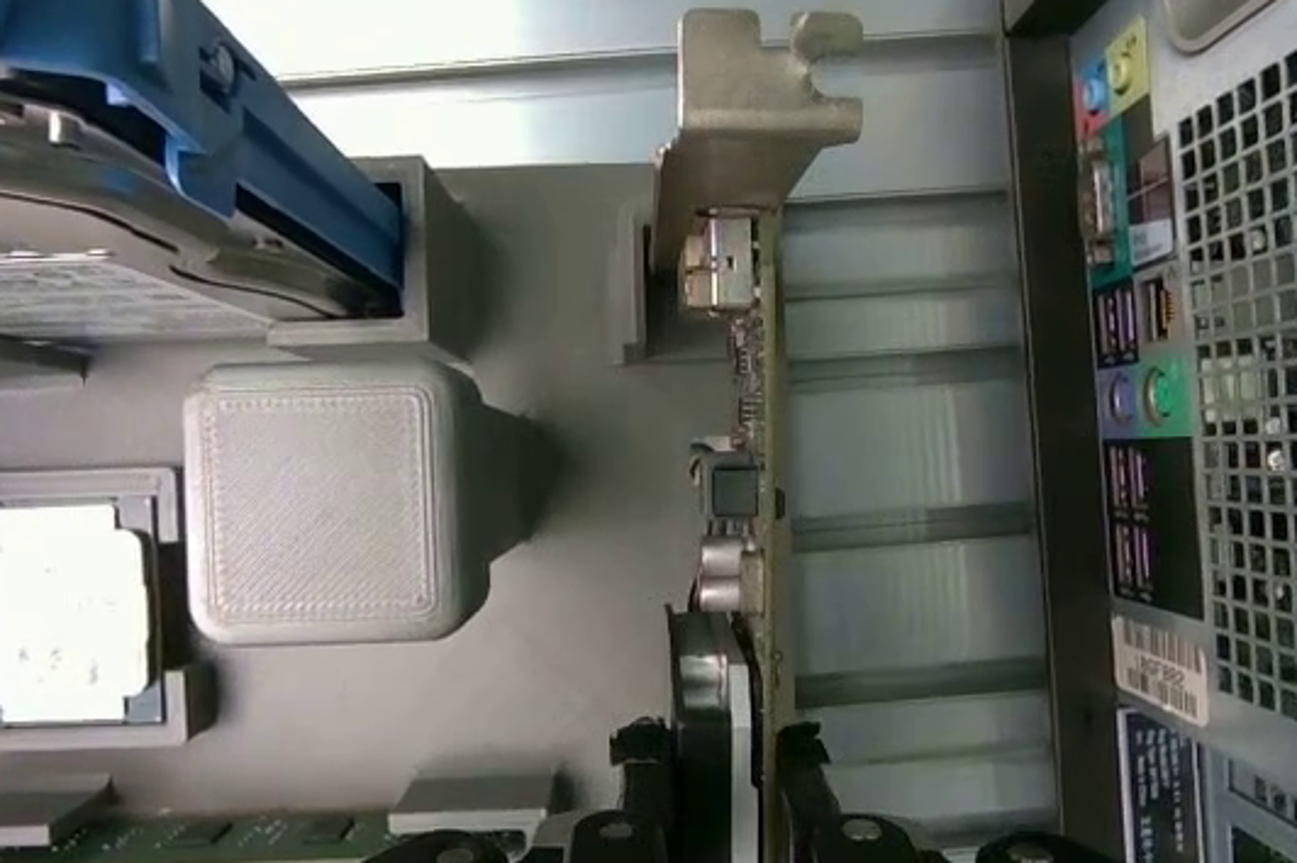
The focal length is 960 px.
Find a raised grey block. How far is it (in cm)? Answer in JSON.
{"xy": [330, 505], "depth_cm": 9.5}
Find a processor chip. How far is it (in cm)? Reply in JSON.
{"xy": [49, 630], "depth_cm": 21.8}
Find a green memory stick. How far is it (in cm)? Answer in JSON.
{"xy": [184, 839], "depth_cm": 21.9}
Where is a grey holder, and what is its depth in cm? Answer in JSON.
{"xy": [552, 605], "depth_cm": 23.7}
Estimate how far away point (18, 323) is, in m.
0.190
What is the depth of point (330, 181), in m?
0.155
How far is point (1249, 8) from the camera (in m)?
0.163
